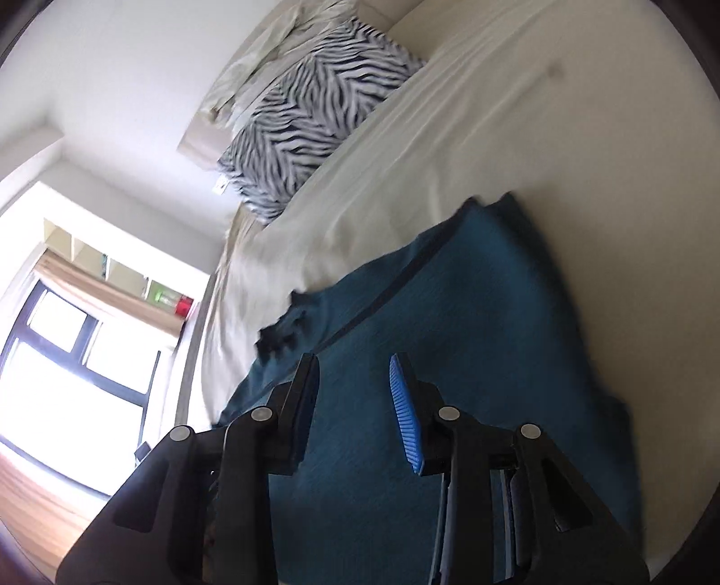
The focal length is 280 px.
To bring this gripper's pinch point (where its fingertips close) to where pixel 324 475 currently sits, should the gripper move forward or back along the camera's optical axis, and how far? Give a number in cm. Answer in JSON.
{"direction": "forward", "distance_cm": 2.7}

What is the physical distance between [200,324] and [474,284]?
164.3 centimetres

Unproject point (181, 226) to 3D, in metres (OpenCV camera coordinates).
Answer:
(-1.288, -0.478, 1.773)

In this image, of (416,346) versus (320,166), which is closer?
(416,346)

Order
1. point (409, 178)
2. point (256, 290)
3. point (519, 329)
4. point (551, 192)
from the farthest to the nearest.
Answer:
point (256, 290) → point (409, 178) → point (551, 192) → point (519, 329)

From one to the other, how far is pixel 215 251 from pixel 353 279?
196.1 centimetres

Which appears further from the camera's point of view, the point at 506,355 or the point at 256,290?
the point at 256,290

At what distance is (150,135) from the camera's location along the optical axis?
1256 mm

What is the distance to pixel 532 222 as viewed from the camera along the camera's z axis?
0.460ft

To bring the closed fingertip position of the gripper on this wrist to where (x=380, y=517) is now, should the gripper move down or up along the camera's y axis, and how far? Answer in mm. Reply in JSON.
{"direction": "down", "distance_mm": 86}

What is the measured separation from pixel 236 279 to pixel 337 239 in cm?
45.0

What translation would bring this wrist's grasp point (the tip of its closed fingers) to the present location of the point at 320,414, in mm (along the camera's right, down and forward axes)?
(-25, 58, 65)

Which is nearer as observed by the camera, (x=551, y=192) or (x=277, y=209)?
(x=551, y=192)

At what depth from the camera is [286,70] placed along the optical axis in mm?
551

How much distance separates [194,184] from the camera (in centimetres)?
160.0

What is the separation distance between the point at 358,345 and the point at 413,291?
54mm

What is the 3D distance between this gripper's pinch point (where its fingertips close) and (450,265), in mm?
82

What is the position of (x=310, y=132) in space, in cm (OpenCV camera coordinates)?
(-9.2, -34.0, 52.8)

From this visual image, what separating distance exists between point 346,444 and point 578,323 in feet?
0.49

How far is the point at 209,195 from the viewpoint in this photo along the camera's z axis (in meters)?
1.69

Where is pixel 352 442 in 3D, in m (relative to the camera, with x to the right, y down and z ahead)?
(0.000, 0.096, 0.156)

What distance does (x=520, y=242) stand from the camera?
12.3cm

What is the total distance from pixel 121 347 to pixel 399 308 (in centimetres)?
247.7

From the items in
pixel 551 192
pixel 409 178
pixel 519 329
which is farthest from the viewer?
pixel 409 178

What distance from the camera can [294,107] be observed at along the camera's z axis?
0.52 meters

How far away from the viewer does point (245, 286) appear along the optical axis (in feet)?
1.86

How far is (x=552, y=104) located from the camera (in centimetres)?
14.3
